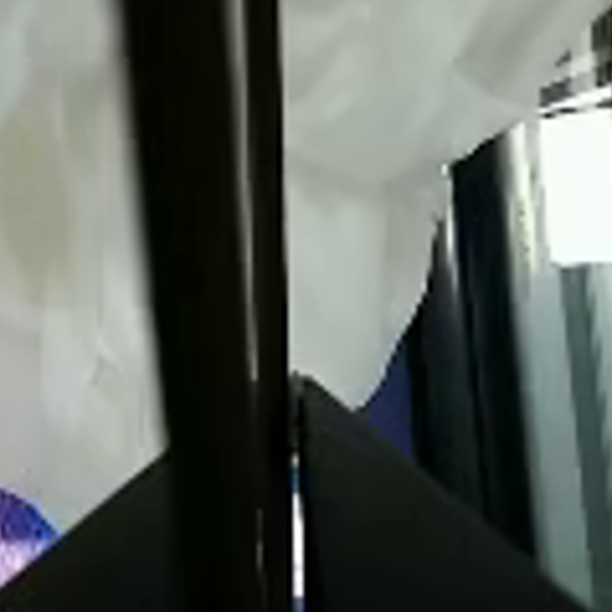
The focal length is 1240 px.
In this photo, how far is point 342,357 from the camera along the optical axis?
0.279 m

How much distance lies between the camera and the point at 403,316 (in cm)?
28.8

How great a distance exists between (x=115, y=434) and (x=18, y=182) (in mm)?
60

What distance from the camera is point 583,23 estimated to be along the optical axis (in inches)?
12.44

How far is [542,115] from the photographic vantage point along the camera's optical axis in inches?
12.97

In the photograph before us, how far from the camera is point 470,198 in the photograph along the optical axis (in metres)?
0.325

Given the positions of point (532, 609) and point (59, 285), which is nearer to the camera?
point (532, 609)

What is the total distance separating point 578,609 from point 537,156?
0.220 meters

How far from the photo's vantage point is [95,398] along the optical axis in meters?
0.272

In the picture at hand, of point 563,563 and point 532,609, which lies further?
point 563,563

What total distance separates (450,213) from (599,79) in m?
0.056

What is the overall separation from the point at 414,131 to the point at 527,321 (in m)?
0.068

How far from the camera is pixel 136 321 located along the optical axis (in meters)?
0.268

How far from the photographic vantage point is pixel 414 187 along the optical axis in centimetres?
28.8

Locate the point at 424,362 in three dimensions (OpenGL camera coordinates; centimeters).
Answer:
(3.0, -1.4, -32.1)

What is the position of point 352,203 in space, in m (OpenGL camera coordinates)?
(0.010, 0.023, -0.279)

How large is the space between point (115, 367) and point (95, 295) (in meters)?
0.017

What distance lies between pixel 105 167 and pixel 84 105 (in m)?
0.015

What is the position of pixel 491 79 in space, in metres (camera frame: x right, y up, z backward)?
(0.045, 0.056, -0.303)

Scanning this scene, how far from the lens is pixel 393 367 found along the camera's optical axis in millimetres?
315

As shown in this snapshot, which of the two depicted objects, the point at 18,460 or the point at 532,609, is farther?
the point at 18,460
